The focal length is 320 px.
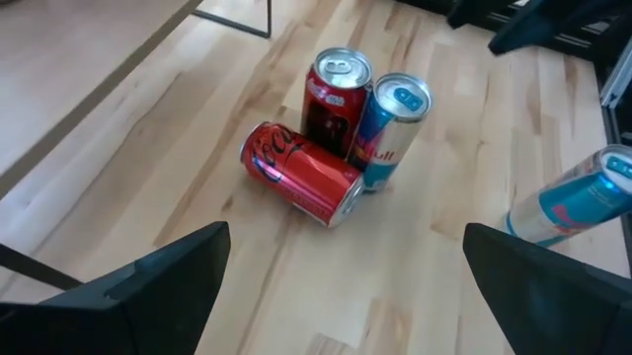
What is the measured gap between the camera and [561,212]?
0.956ft

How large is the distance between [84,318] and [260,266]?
27.4 centimetres

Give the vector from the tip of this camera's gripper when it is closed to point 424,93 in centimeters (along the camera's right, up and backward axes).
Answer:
(7.9, 9.4, -16.2)

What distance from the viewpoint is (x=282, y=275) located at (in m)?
0.31

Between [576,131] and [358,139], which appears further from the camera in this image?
[576,131]

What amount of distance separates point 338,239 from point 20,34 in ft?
1.02

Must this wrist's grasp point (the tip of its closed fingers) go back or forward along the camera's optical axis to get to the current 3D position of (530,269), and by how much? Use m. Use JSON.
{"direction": "back", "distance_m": 0.032}

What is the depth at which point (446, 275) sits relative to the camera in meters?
0.33

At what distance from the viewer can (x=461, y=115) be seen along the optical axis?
45.2cm

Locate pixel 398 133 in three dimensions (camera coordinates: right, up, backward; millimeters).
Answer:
(68, 40, -271)

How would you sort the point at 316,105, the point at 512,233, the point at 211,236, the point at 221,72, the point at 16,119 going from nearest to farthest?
the point at 211,236 → the point at 16,119 → the point at 316,105 → the point at 512,233 → the point at 221,72

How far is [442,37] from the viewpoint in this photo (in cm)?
53.8

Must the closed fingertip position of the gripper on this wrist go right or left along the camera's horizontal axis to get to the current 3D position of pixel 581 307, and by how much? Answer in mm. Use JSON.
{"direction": "right", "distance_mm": 44}

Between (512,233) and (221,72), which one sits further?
(221,72)

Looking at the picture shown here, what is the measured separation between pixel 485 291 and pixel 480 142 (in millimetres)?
385

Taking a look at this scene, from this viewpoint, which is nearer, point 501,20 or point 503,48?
point 503,48

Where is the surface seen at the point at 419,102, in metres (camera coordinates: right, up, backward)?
(0.084, 0.066, -0.266)

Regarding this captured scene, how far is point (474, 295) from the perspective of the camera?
32.6 centimetres

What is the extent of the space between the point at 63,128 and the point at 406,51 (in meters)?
0.46

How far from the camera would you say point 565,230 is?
29.8 cm

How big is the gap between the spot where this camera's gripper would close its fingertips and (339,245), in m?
0.23

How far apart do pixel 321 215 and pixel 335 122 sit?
0.09 metres

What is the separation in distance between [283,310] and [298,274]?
3.6 cm

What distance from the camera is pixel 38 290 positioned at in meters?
0.28

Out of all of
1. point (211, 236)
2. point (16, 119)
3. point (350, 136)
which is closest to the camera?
point (211, 236)

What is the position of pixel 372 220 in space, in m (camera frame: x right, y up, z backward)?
(0.060, -0.044, -0.354)

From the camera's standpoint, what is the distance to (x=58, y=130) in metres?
0.20
